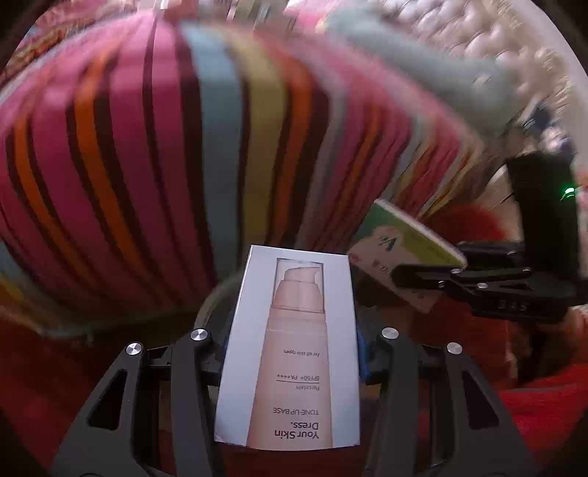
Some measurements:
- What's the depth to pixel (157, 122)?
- About 123 millimeters.
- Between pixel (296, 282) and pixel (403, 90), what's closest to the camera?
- Pixel (296, 282).
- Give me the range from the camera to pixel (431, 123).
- About 281 millimeters.
